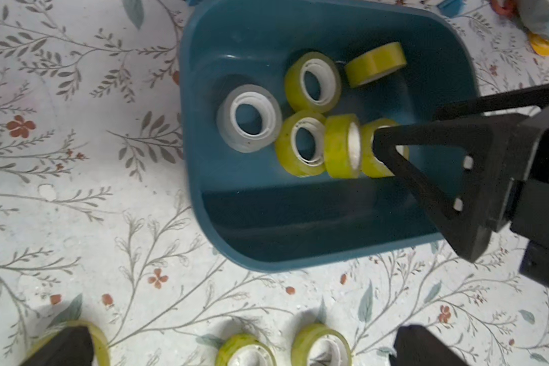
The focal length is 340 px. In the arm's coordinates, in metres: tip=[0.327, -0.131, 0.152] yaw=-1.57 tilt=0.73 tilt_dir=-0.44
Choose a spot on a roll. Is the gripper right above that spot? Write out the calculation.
Roll: pixel (250, 96)
Spot straight below the gripper: (175, 270)
Offset right in the picture ≈ 0.051 m
Offset up in the picture ≈ 0.119 m
Picture right, in the arm's axes = (cos(yaw), sin(yaw)) = (cos(-1.57), sin(-1.57)) = (0.001, -1.000)
Picture up, in the arm's axes = (-sin(yaw), cos(yaw)) = (1.000, 0.001)
Move = offset right * picture right + offset up * picture up = 0.051 * (0.001, -1.000) + 0.119 * (1.000, 0.001) = (0.119, -0.051) m
Target = tip + move = (0.327, -0.131) + (0.119, -0.051) = (0.446, -0.182) m
Distance to move = sqrt(0.119^2 + (-0.051)^2) = 0.129 m
Lined up (within 0.02 m)? 0.129 >= 0.02, so no
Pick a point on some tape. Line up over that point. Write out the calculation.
Tape: pixel (247, 359)
Spot straight below the gripper: (175, 270)
Offset right in the picture ≈ 0.053 m
Offset up in the picture ≈ -0.061 m
Picture right, in the arm's axes = (cos(yaw), sin(yaw)) = (cos(-1.57), sin(-1.57)) = (0.001, -1.000)
Picture up, in the arm's axes = (-sin(yaw), cos(yaw)) = (1.000, 0.001)
Move = offset right * picture right + offset up * picture up = 0.053 * (0.001, -1.000) + (-0.061) * (1.000, 0.001) = (-0.061, -0.053) m
Target = tip + move = (0.327, -0.131) + (-0.061, -0.053) = (0.266, -0.184) m
Distance to move = sqrt((-0.061)^2 + (-0.053)^2) = 0.081 m
Lined up to begin with (within 0.02 m)? 0.081 >= 0.02, so no
